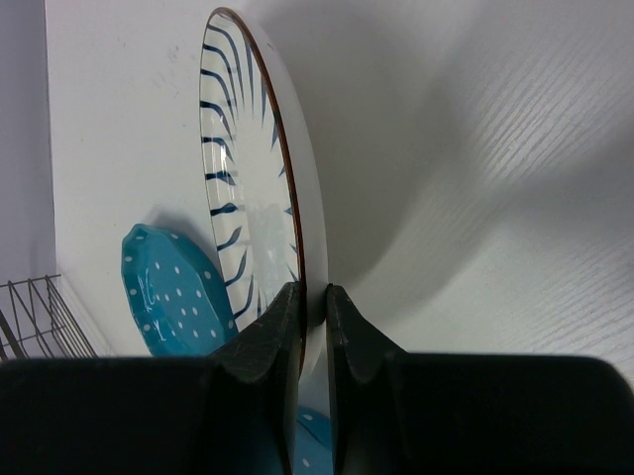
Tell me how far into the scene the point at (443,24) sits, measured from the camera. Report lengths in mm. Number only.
163

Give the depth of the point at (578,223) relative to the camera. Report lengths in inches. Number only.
6.0

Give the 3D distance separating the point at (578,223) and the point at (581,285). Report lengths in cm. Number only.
2.7

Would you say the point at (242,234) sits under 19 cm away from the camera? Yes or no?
No.

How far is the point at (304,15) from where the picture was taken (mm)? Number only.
207

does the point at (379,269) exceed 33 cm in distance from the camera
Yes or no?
No.

